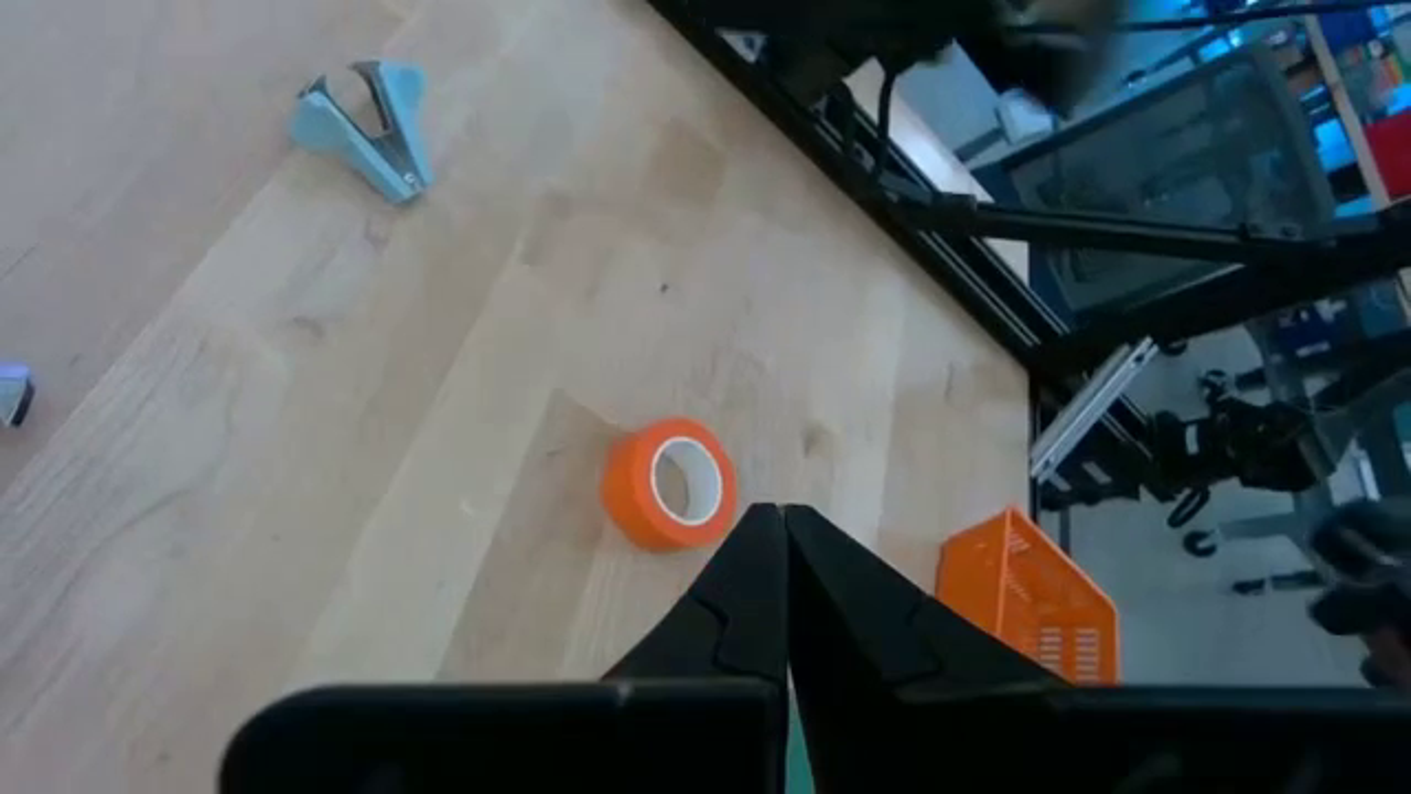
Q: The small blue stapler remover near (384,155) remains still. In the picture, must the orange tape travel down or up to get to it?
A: Up.
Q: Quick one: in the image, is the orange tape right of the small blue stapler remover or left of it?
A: Right.
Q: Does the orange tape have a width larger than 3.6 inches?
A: No.
